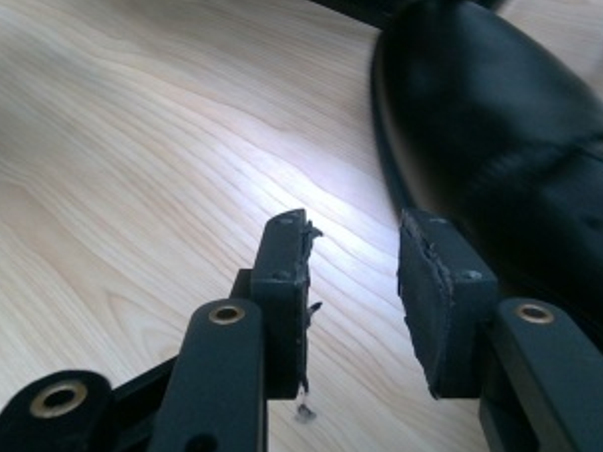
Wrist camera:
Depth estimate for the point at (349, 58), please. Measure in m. It's about 0.255 m away.
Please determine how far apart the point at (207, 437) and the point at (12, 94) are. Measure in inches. It comes to 13.9 in.
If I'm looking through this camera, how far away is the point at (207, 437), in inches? The point at (207, 437) sits about 2.0 in away.
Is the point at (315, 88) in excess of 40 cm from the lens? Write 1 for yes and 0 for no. 0
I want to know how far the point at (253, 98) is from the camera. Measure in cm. Depth: 26.1 cm.
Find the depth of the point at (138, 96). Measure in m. Its depth is about 0.285 m.
